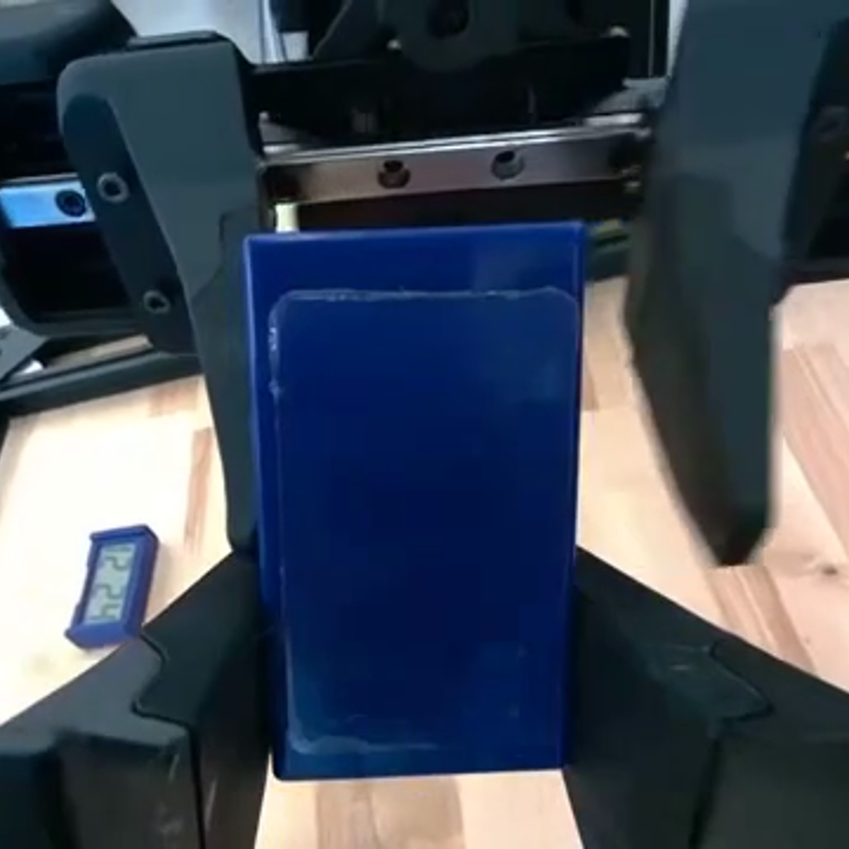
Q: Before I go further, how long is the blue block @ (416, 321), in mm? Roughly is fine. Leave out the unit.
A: 59
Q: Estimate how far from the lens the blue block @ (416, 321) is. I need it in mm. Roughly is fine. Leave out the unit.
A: 78
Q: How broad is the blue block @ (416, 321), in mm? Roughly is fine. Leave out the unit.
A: 33
